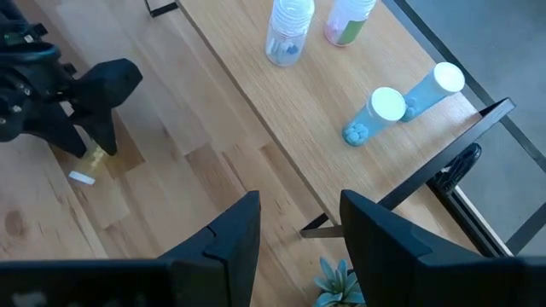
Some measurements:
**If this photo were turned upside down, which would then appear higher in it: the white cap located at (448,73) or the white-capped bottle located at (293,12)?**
the white cap

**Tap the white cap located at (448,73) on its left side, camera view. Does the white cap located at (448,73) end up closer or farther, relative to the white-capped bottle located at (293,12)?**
farther

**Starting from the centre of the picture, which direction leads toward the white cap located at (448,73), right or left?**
right

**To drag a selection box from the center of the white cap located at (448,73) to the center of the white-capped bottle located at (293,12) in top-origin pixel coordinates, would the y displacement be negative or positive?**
negative

